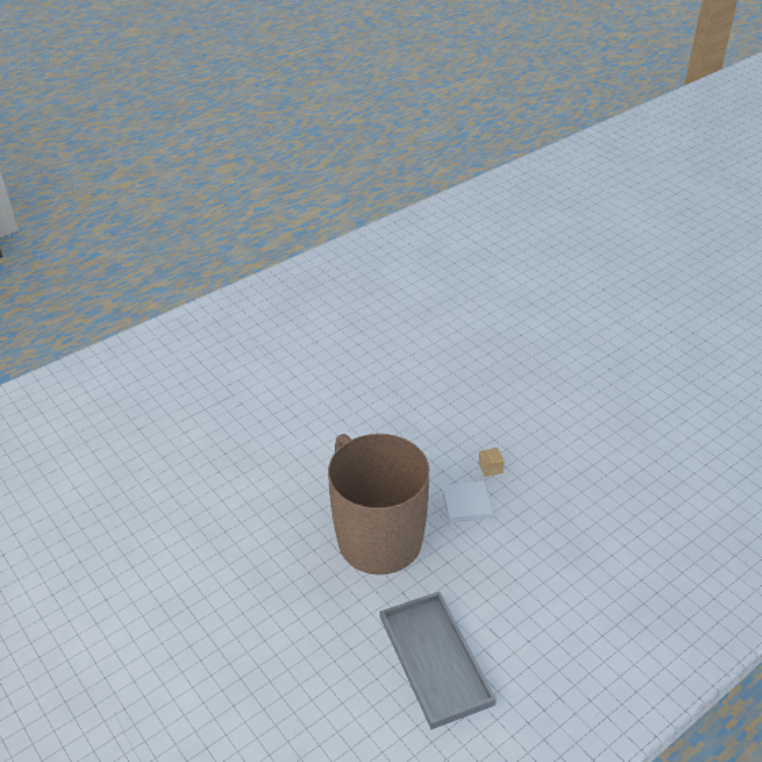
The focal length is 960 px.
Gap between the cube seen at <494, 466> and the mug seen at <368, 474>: 10 centimeters
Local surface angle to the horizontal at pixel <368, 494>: 85°
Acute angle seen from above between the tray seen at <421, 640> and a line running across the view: 69°
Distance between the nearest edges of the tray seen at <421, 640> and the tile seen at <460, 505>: 10 centimeters
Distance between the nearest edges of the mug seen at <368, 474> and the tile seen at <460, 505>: 3 centimeters
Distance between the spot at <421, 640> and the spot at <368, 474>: 18 centimeters
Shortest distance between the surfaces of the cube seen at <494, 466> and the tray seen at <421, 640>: 17 centimeters
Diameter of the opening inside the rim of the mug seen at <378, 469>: 10 centimeters
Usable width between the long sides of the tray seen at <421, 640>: 6 centimeters
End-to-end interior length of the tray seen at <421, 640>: 12 centimeters
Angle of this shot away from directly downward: 48°
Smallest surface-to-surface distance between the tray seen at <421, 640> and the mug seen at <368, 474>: 4 centimeters
